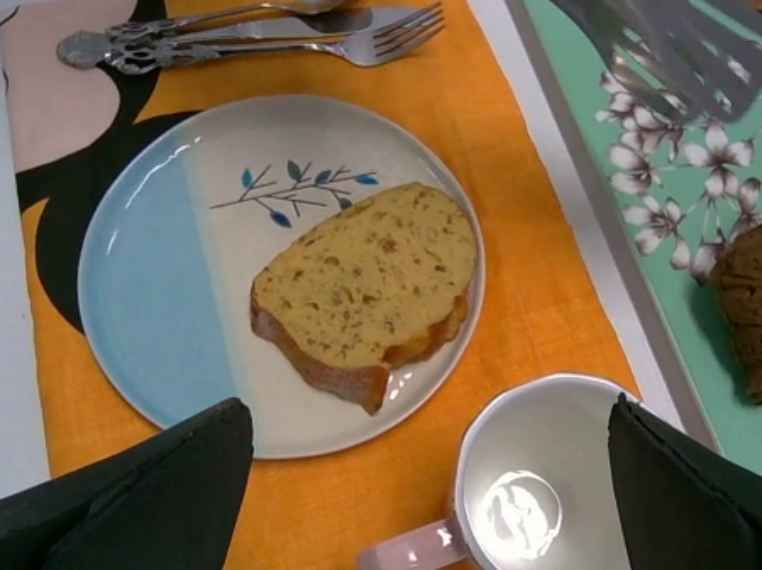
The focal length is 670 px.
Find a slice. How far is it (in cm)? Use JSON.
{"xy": [364, 298], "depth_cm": 32.5}
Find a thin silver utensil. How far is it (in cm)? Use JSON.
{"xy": [368, 49], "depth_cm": 41.0}
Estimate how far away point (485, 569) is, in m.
0.213
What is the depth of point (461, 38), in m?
0.420
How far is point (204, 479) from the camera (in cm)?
11.8
